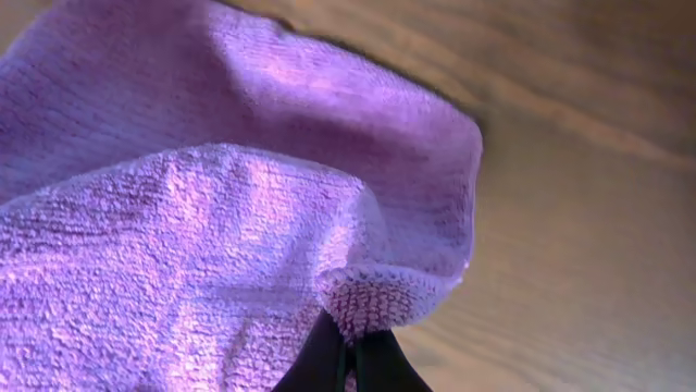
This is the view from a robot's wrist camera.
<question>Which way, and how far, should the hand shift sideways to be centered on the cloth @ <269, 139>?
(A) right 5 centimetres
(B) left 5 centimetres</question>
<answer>B</answer>
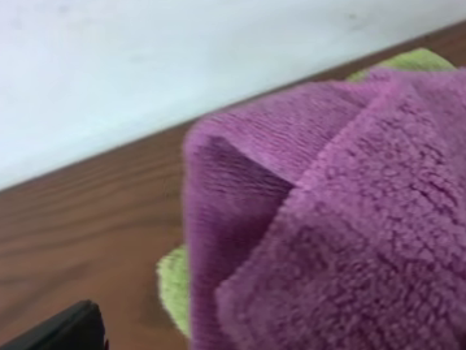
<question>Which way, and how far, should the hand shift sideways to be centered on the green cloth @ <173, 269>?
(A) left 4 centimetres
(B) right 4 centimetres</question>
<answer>A</answer>
